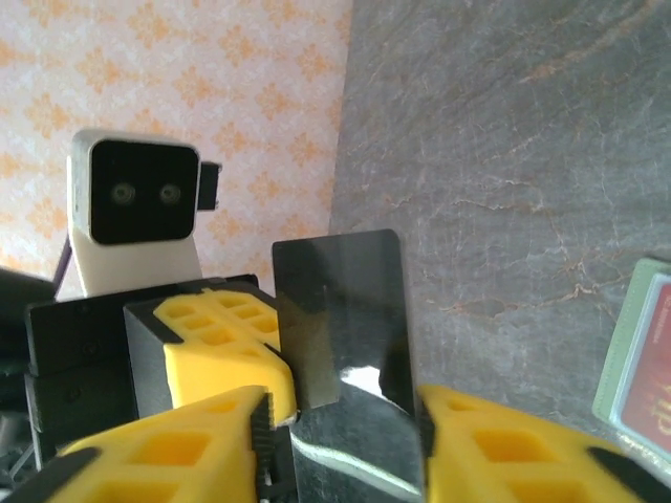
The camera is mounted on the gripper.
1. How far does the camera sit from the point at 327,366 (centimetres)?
About 10.6cm
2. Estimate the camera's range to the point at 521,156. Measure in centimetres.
About 32.1cm
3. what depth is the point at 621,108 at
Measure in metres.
About 0.252m
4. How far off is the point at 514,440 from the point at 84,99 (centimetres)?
About 64.8cm
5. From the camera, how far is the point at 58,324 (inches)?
About 5.6in
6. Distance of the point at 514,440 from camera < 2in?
No
